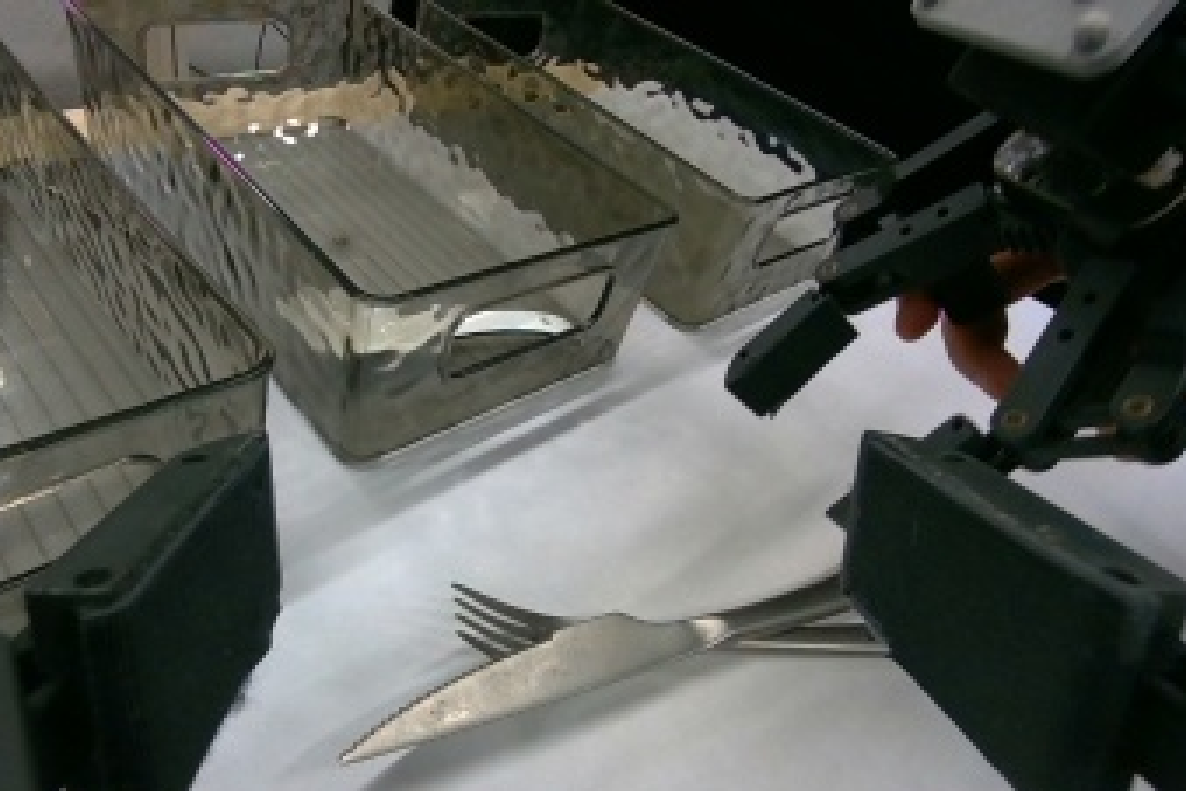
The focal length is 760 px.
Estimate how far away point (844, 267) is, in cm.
22.7
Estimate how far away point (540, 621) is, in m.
0.245
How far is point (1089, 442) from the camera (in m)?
0.171
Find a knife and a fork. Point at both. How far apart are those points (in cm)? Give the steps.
Knife: pixel (613, 645), depth ≈ 23.0 cm
Fork: pixel (505, 628), depth ≈ 24.2 cm
Gap in the image plane ≈ 3.3 cm
Depth gap = 24.2 - 23.0 = 1.2 cm
Straight-line distance = √(gap in the image plane² + depth gap²) = √(3.3² + 1.2²) = 3.5 cm
